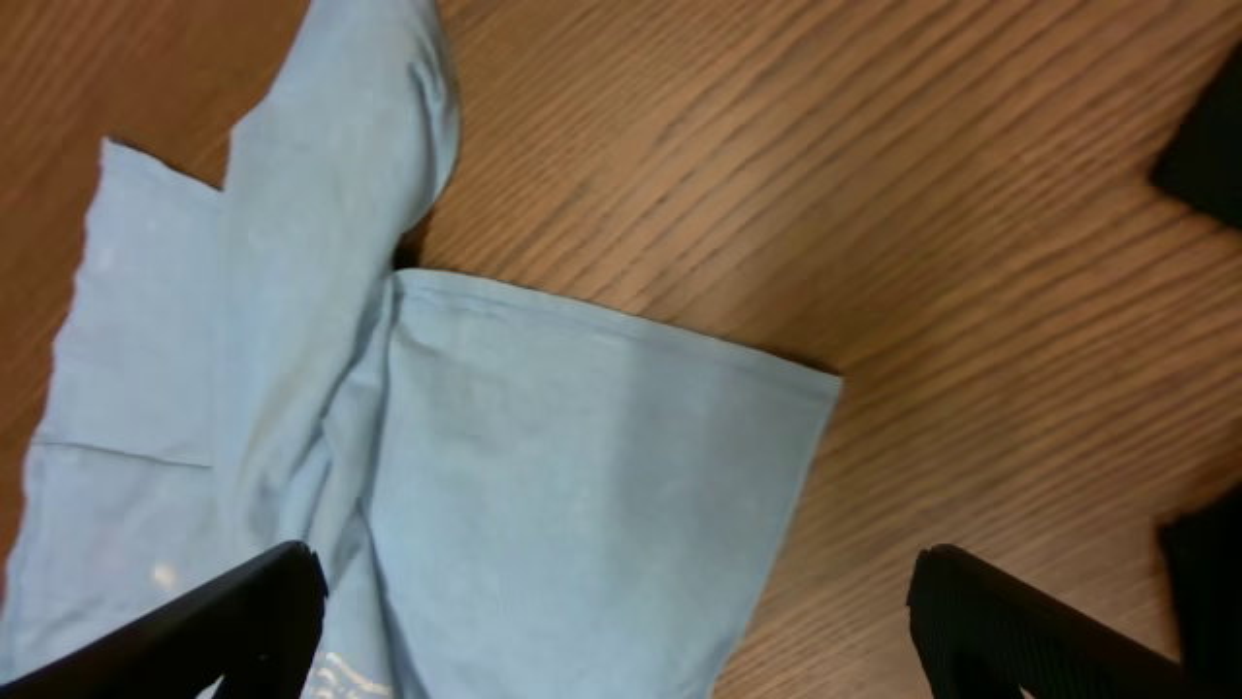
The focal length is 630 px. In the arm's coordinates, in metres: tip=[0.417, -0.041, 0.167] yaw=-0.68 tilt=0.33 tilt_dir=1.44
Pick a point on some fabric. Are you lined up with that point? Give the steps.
Fabric: pixel (528, 455)
Going straight down, the gripper lands at: (692, 371)
Offset right in the picture ≈ -0.073 m
Offset up in the picture ≈ -0.041 m
Picture right, in the arm's axes = (cos(yaw), sin(yaw)) = (cos(-0.68), sin(-0.68)) = (0.778, -0.629)
Picture up, in the arm's axes = (-sin(yaw), cos(yaw)) = (0.629, 0.778)
Move = offset right × picture right + offset up × picture up = -0.073 × (0.778, -0.629) + (-0.041) × (0.629, 0.778) = (-0.083, 0.014) m
Target = tip + move = (0.417, -0.041) + (-0.083, 0.014) = (0.334, -0.027) m
Length of the move = √((-0.083)² + 0.014²) = 0.084 m
Lined up (within 0.02 m)? 0.084 ≥ 0.02, so no
